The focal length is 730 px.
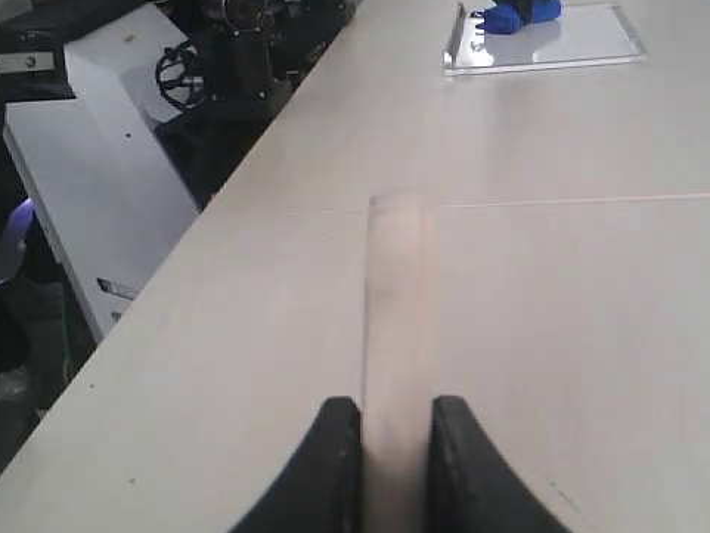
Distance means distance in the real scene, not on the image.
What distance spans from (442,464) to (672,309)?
1.607 feet

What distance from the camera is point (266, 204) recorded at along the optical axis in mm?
782

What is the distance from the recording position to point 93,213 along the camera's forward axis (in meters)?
1.371

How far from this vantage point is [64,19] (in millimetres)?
1279

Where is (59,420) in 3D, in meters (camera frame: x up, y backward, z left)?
(-0.105, -0.518, 0.203)

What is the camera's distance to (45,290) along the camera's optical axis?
1.922 metres

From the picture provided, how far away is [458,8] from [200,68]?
60.2 centimetres

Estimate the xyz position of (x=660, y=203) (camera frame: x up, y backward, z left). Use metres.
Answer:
(0.060, -0.674, -0.288)

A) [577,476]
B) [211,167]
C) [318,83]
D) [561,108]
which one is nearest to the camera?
[577,476]

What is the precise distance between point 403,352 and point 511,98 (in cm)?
94.5

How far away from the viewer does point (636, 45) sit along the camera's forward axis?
1124mm

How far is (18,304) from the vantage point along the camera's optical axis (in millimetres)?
1917

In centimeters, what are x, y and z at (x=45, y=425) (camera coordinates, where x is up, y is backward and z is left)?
(-10.8, -51.3, 21.1)

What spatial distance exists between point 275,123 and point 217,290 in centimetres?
43.8

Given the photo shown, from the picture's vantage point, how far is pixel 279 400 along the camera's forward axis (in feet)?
1.647

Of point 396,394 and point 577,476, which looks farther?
point 577,476

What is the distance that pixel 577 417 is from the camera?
45.1 centimetres

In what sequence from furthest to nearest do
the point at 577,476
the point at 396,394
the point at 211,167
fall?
the point at 211,167
the point at 577,476
the point at 396,394

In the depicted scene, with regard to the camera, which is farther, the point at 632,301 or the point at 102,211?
the point at 102,211

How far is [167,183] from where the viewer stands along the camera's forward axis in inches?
53.52

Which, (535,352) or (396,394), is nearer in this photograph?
(396,394)

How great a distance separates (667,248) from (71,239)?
1134 mm

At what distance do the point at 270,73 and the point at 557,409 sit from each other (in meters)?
0.769
